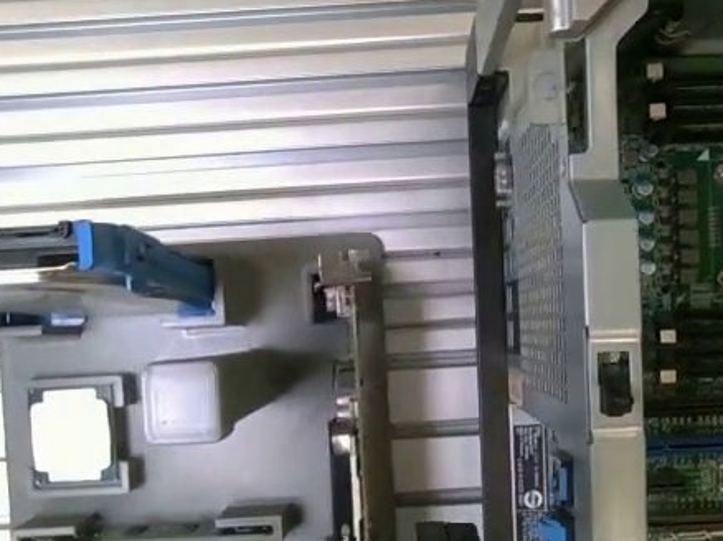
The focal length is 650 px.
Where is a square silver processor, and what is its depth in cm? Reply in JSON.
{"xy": [76, 413], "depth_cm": 35.1}
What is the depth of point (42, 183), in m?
0.372
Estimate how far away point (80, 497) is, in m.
0.364
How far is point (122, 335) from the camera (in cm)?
36.3
